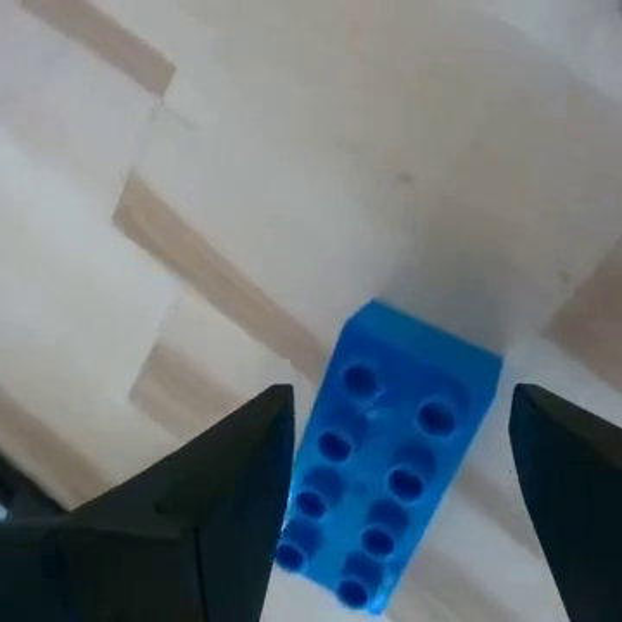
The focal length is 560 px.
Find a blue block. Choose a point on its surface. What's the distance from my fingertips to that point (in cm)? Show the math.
Where the fingertips would meet: pixel (407, 408), depth ≈ 10.9 cm
Blue block: pixel (408, 382), depth ≈ 11.0 cm
Ahead = object depth - fingertip depth = 11.0 - 10.9 = 0.1 cm
Right of the fingertips ≈ 0.0 cm
Down from the fingertips ≈ -0.5 cm
Straight-line distance = √(ahead² + right² + down²) = √(0.1² + 0.0² + (-0.5)²) = 0.5 cm
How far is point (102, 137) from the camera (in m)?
0.136
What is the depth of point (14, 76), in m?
0.139
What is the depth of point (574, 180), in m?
0.105
